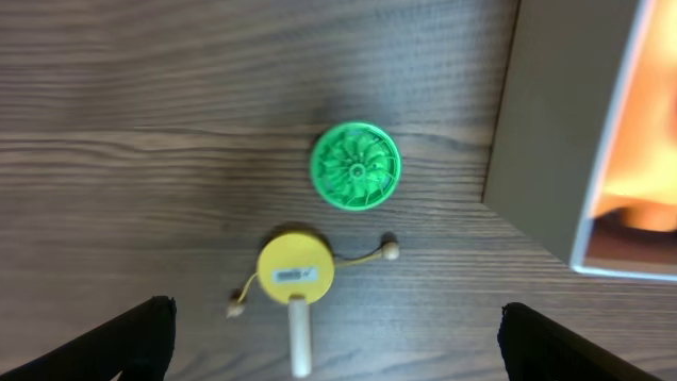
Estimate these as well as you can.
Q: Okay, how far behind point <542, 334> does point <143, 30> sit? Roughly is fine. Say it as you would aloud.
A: twelve centimetres
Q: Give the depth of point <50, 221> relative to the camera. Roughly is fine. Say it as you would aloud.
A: twenty-three centimetres
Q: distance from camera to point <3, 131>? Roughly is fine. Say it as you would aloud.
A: twenty-one centimetres
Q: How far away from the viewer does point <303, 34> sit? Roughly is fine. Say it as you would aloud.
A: twenty centimetres
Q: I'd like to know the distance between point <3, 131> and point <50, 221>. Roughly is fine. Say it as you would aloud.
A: six centimetres
